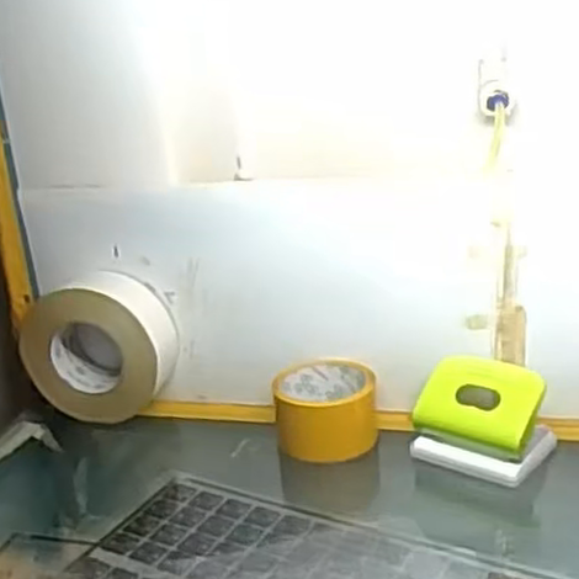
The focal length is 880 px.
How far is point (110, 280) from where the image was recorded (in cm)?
86.9

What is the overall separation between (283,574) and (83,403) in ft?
1.08

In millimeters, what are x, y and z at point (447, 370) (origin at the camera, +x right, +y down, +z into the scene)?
(138, 71, 779)

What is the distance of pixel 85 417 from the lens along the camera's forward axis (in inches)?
34.82

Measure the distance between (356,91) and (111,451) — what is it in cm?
48.9

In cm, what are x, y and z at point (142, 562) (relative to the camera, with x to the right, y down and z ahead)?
(-11.1, 20.5, 65.2)

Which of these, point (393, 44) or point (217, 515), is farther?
point (393, 44)

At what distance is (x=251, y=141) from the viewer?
2.879ft

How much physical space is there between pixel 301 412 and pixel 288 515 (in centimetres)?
10.9

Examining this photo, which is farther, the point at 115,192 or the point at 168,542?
the point at 115,192

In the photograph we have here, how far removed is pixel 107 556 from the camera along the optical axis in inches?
25.89

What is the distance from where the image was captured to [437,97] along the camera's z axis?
90.8 centimetres

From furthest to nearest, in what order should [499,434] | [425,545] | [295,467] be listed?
[295,467], [499,434], [425,545]

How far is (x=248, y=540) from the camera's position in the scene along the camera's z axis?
2.222 ft

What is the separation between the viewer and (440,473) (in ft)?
2.55

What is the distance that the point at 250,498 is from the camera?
73.4cm

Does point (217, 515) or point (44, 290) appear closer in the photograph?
point (217, 515)

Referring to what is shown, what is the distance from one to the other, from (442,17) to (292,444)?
1.482 ft

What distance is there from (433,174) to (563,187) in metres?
0.13

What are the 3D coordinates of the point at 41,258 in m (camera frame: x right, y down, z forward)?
(-0.252, -0.032, 0.887)

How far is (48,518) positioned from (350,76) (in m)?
0.59

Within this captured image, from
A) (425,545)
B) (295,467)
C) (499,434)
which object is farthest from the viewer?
(295,467)

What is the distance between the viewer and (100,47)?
0.89 meters
